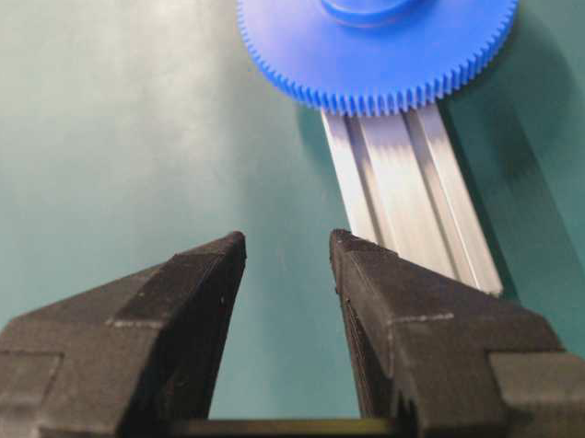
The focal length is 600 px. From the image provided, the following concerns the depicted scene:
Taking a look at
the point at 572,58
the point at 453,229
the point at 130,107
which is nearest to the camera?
the point at 453,229

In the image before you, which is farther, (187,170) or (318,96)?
(187,170)

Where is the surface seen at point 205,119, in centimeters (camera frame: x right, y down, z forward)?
(-5.3, -6.1, 36.9)

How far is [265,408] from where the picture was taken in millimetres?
290

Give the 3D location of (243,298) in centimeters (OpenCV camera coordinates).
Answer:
(-2.6, 4.2, 31.6)

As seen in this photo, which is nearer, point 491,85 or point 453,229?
point 453,229

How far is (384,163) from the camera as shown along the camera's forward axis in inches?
12.30

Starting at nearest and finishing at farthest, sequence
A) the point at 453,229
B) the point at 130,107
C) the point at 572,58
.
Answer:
the point at 453,229 → the point at 572,58 → the point at 130,107

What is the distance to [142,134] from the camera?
375mm

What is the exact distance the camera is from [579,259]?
0.939ft

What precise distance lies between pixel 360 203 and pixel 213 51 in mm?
157

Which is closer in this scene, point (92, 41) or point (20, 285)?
point (20, 285)

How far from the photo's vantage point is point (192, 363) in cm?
11.8

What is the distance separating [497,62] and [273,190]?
0.145 meters

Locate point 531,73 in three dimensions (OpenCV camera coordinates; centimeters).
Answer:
(13.1, -8.0, 33.1)

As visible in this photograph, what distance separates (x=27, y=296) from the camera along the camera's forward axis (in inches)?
13.61

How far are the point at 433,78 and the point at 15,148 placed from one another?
0.893 ft

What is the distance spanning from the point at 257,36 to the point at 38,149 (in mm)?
170

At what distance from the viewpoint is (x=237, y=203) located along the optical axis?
13.38 inches

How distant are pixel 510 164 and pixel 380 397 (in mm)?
235

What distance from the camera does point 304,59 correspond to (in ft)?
1.018

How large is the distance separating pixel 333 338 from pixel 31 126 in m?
0.250

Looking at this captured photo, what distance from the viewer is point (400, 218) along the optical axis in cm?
30.0
